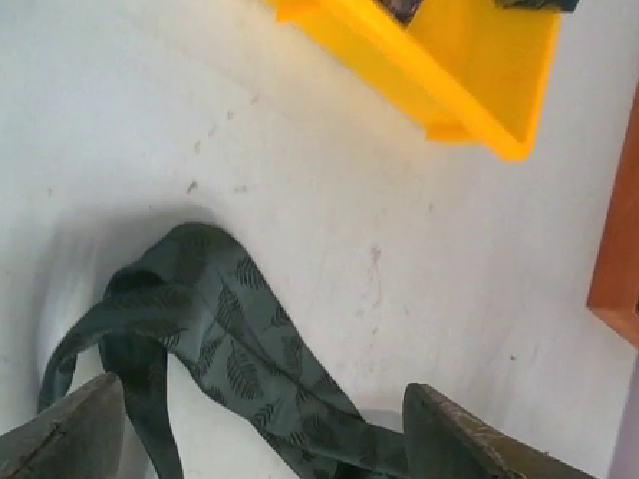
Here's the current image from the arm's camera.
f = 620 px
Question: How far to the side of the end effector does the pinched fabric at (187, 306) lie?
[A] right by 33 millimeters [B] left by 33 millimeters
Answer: B

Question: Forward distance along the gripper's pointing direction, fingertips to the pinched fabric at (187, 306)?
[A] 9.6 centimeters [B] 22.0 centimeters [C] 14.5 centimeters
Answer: A

